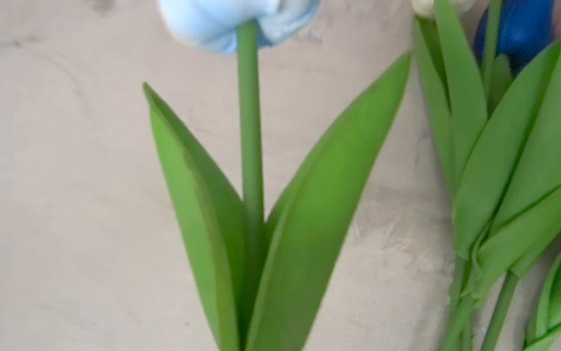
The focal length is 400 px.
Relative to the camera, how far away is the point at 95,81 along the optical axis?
9.40 inches

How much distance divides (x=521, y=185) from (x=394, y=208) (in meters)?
0.057

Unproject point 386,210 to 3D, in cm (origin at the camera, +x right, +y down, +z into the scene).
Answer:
(5.4, 1.7, 21.2)

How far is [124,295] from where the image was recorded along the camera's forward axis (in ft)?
0.684

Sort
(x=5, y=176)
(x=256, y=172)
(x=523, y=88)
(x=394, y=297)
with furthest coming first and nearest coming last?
(x=5, y=176) → (x=394, y=297) → (x=523, y=88) → (x=256, y=172)

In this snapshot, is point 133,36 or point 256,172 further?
point 133,36

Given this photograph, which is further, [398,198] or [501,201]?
[398,198]

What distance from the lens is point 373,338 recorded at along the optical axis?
0.650ft

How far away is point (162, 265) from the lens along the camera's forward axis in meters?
0.211

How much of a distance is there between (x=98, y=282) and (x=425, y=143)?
19.0cm

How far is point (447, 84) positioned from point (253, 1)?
0.472ft

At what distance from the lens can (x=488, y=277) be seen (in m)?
0.177

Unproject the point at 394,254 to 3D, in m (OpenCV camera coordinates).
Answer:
(0.057, 0.037, 0.206)

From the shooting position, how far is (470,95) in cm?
18.8

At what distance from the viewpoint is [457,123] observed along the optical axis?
0.191 meters

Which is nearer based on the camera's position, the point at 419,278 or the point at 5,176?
the point at 419,278

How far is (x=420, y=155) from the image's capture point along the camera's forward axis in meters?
0.217

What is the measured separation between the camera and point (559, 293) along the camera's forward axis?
7.18 inches

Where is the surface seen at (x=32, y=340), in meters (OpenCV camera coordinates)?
(-0.134, 0.083, 0.205)

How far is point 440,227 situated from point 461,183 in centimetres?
3.1

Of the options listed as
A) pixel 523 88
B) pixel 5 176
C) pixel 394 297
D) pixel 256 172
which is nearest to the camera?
pixel 256 172

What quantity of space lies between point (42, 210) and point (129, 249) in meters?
0.058

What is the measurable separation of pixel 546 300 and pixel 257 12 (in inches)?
6.92
